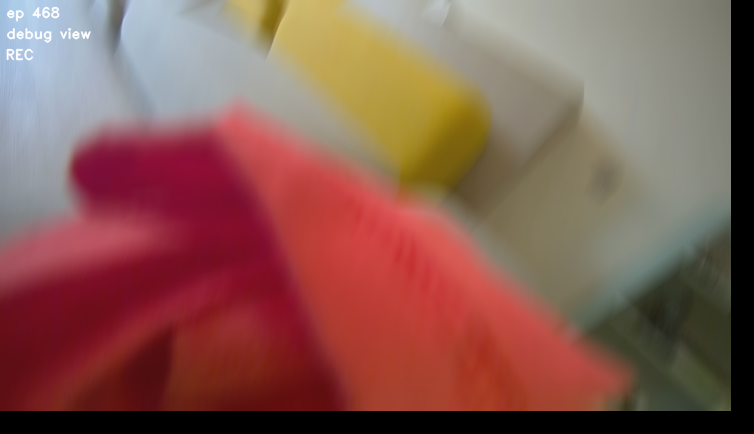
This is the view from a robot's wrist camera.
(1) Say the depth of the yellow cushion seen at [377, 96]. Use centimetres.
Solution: Roughly 96.5 centimetres
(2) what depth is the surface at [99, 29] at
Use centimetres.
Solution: Roughly 123.1 centimetres
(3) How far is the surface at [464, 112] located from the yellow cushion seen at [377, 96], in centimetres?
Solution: Roughly 31.1 centimetres
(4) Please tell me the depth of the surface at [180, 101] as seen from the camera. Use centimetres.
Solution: Roughly 69.8 centimetres
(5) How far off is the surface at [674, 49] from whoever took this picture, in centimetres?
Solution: Roughly 94.4 centimetres
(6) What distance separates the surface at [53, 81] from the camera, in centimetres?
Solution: Roughly 84.9 centimetres
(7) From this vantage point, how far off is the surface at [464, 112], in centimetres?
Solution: Roughly 79.7 centimetres
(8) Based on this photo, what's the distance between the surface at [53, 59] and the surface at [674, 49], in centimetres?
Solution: Roughly 219.9 centimetres
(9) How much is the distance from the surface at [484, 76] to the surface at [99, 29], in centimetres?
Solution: Roughly 169.6 centimetres
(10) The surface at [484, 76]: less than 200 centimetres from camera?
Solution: Yes
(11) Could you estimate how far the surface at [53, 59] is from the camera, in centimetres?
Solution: Roughly 93.0 centimetres
